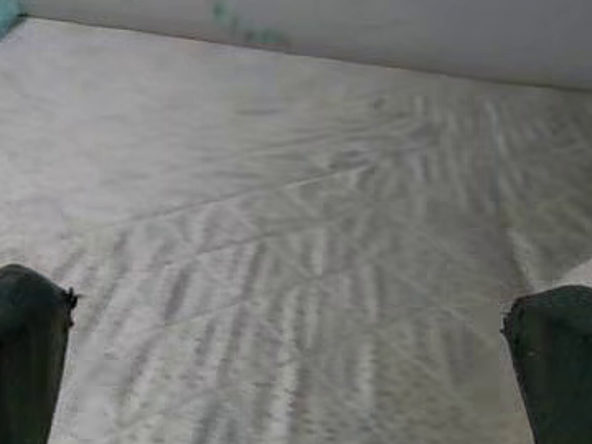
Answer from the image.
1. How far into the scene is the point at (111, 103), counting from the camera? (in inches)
~41.5 inches
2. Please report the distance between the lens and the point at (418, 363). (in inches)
~25.5 inches
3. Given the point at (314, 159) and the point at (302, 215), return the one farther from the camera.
The point at (314, 159)
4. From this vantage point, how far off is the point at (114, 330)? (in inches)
~24.6 inches
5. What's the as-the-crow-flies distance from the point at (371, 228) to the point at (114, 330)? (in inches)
~13.8 inches
